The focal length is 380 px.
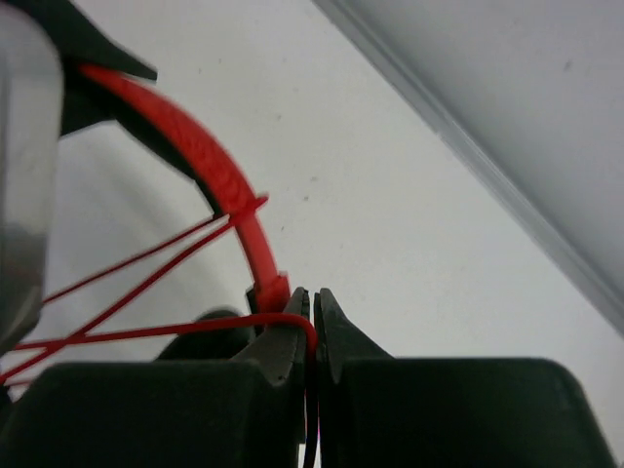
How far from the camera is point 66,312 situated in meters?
0.368

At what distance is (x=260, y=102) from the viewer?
1.535 ft

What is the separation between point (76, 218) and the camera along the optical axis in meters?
0.388

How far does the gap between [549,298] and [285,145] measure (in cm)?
41.0

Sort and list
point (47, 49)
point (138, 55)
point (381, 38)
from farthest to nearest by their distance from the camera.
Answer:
point (381, 38) > point (138, 55) > point (47, 49)

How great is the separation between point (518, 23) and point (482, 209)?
22.4 cm

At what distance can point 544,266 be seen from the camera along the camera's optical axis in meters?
0.529

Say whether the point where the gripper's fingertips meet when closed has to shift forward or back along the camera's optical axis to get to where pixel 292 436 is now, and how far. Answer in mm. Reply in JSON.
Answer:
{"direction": "back", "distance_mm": 93}

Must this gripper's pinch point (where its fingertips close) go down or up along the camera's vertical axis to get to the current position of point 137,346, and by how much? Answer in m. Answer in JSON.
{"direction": "down", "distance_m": 0.086}

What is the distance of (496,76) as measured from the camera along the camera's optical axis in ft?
1.606

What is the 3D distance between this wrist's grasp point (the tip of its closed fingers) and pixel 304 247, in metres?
0.296

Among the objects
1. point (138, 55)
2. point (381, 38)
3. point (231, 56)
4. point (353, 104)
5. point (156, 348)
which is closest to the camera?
point (156, 348)

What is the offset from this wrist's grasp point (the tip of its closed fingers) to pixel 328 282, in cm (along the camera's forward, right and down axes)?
(29.4, 1.5, 2.9)

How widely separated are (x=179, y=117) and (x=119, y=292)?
29.6 centimetres

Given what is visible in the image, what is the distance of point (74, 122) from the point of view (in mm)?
137

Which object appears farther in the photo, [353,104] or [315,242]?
[353,104]

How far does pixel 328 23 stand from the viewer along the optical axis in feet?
1.701

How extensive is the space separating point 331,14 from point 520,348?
1.701 feet

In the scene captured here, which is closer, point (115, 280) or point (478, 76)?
point (115, 280)

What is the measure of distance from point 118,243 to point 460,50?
0.480 meters

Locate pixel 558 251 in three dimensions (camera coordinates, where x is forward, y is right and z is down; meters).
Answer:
(0.552, 0.351, 0.021)

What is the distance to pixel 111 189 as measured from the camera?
403 mm

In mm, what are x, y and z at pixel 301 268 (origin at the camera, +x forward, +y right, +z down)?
(438, -17, 36)

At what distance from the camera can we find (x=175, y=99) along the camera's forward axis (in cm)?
44.1

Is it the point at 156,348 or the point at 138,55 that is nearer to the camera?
the point at 156,348

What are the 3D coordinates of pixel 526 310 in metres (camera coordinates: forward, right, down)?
(0.506, 0.279, 0.098)

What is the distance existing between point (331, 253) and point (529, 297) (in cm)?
28.2
